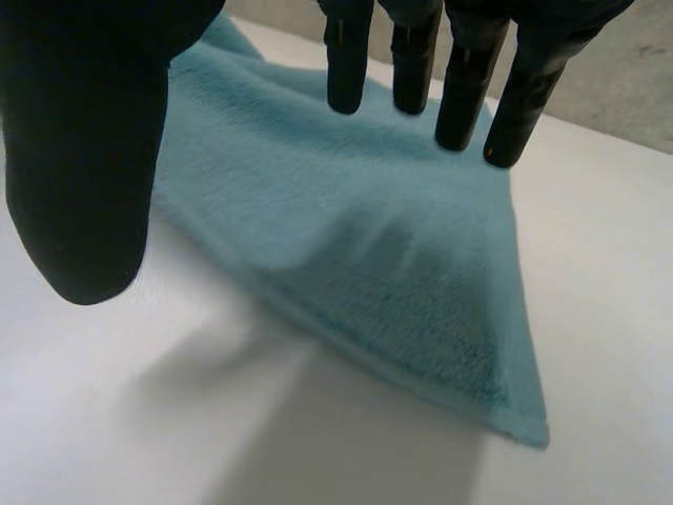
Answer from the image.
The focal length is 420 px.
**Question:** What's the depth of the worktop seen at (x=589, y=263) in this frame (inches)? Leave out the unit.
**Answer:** 14.4

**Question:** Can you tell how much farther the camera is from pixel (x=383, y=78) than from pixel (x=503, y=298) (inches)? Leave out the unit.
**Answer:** 10.5

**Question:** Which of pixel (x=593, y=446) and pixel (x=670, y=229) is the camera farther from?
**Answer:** pixel (x=670, y=229)

